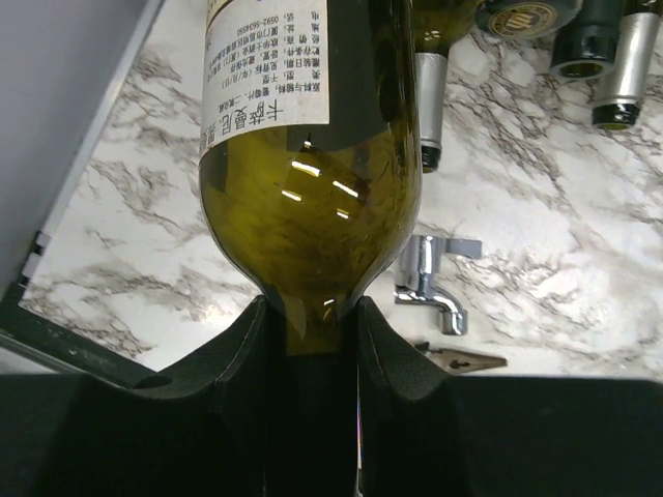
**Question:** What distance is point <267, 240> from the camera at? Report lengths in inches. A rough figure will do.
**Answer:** It's 4in away.

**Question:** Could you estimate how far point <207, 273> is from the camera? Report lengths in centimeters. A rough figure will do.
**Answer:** Its depth is about 34cm.

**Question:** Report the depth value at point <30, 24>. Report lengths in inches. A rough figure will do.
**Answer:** Roughly 11in from the viewpoint.

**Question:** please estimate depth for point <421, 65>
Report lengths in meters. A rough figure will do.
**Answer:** About 0.25m.

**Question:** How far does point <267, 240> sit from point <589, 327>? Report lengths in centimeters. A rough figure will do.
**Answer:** The distance is about 34cm.

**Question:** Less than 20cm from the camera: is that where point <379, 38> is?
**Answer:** Yes.

